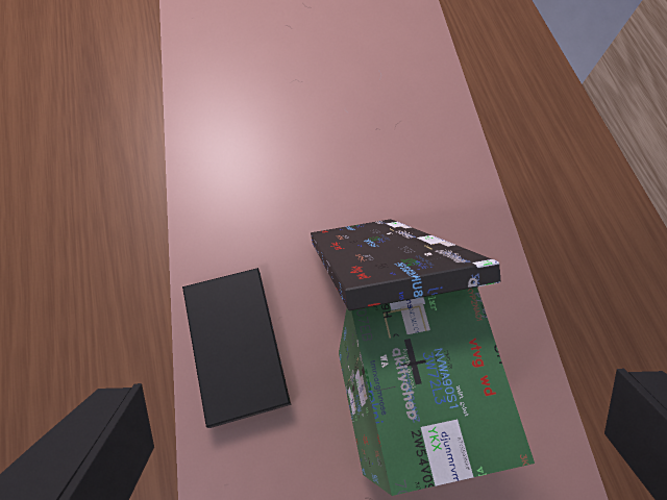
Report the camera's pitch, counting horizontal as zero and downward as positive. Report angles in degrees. 68 deg
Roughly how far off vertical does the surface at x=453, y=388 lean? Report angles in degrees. 90 deg
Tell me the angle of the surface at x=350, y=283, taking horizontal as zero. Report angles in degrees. 57 deg
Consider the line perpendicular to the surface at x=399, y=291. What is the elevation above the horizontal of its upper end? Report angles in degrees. 58 deg
